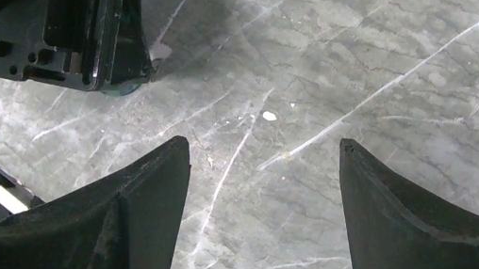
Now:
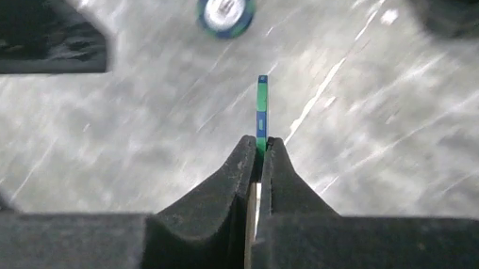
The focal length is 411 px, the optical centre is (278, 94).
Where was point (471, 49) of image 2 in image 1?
out of view
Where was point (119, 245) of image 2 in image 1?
on the gripper
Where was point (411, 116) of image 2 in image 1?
out of view
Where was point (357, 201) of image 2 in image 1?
[247, 59]
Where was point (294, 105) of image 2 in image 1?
out of view
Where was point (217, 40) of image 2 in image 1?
out of view
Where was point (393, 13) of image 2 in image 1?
out of view
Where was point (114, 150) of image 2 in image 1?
hidden
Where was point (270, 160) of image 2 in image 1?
on the gripper
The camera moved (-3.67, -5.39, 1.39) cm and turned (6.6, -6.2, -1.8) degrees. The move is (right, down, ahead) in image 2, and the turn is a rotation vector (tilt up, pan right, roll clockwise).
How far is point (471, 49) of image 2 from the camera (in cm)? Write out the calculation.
In image 1: out of view, so can't triangulate
Depth by eye ≈ 22.6 cm
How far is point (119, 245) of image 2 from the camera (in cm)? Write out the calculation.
In image 1: it moves with the camera, so can't triangulate
Depth by eye ≈ 3.2 cm
